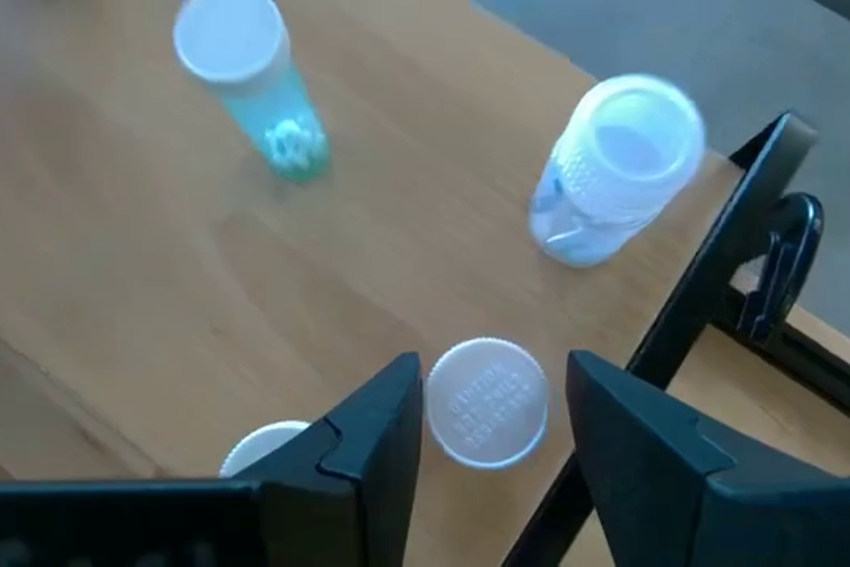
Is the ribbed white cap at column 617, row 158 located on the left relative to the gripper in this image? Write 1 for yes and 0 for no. 0
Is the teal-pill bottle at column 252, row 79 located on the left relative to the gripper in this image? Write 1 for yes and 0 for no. 1
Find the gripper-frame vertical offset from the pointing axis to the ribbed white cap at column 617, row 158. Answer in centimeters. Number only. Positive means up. 4.2
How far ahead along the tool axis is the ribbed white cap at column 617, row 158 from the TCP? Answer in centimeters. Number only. 2.3
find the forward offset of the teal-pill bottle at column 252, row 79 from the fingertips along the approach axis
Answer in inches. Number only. 1.4
